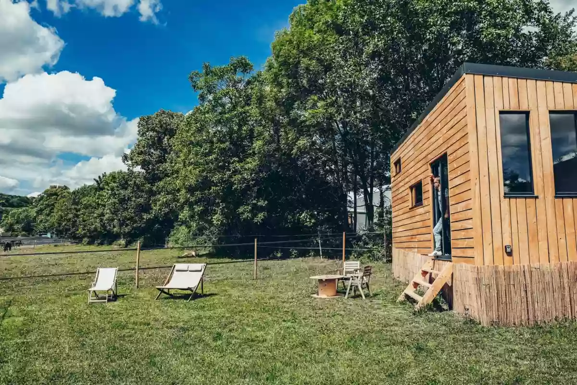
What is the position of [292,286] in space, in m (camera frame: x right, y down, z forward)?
(0.11, 2.41, 11.28)

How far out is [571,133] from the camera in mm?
6832

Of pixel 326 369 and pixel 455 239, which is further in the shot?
pixel 455 239

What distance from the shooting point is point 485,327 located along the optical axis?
6.09m

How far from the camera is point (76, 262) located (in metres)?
23.2

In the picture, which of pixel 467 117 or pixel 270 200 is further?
pixel 270 200

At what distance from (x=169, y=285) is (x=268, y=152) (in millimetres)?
13179

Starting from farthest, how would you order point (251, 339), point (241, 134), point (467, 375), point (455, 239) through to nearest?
point (241, 134)
point (455, 239)
point (251, 339)
point (467, 375)

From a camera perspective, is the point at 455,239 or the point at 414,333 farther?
the point at 455,239

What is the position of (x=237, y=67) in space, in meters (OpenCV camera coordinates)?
(-2.96, -7.20, 25.27)

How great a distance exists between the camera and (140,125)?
35.2 metres

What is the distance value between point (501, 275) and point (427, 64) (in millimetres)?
14097

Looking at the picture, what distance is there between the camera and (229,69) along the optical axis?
25.1 m

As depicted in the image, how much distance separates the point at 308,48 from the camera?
2114 cm

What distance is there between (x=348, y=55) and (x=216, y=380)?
17.7m

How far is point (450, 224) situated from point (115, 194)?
116ft

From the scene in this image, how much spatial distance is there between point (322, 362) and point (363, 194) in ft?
65.1

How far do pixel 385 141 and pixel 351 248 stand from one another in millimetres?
5373

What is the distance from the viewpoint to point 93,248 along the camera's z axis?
136 ft

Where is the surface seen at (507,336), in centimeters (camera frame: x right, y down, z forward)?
(282, 185, 565)

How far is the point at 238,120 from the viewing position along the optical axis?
23.6 metres

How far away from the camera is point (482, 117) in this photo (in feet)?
21.9

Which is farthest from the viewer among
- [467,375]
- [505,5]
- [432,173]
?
[505,5]
